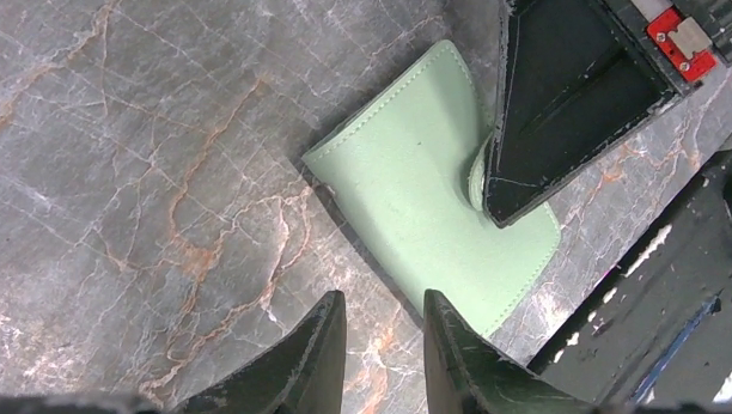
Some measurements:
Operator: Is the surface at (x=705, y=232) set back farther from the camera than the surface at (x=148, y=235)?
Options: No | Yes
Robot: Yes
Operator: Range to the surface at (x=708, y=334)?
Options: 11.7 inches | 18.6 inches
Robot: 11.7 inches
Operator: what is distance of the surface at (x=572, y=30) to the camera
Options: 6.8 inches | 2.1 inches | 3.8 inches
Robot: 6.8 inches
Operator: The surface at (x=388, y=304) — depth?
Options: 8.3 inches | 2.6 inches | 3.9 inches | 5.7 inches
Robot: 8.3 inches
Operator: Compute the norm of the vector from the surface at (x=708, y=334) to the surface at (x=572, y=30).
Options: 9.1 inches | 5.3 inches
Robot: 9.1 inches
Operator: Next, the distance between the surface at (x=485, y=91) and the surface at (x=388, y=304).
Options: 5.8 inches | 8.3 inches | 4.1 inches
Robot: 4.1 inches
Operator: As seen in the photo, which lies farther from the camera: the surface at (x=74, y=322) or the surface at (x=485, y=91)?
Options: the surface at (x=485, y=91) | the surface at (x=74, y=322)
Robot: the surface at (x=485, y=91)
